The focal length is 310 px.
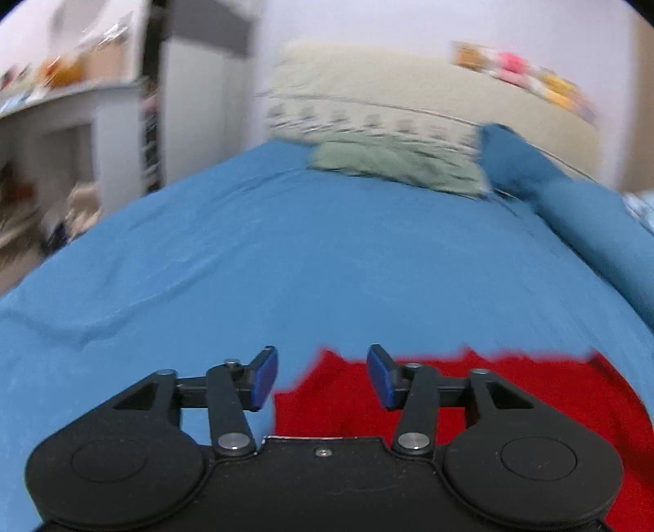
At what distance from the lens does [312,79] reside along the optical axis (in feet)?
3.917

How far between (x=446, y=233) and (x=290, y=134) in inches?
39.11

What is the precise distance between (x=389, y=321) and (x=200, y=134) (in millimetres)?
1176

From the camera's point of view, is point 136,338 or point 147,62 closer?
point 136,338

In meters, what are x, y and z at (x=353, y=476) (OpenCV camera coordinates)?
(0.006, 0.038, 0.052)

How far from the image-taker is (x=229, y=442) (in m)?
0.061

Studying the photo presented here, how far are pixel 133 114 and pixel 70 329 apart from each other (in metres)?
0.736

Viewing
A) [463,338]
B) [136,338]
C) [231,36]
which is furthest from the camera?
[231,36]

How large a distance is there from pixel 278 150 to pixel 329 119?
309mm

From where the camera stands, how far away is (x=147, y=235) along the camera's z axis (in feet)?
1.450

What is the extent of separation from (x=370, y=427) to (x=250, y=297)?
0.689 feet

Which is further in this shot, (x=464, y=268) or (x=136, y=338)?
(x=464, y=268)

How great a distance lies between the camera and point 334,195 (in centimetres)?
75.7

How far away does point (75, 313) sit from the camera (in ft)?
0.873

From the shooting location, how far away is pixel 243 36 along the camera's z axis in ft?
3.646

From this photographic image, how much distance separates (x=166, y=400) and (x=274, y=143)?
1395 millimetres

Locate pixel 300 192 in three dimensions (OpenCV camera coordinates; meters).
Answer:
(-0.060, -0.234, 0.742)

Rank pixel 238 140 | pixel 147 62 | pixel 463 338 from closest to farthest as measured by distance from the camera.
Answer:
1. pixel 463 338
2. pixel 147 62
3. pixel 238 140

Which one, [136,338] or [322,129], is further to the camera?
[322,129]

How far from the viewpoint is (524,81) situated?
102.4 centimetres

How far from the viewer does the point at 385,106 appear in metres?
1.190

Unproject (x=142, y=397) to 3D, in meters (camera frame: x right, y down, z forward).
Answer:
(-0.060, 0.037, 0.083)

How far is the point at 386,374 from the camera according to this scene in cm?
11.1
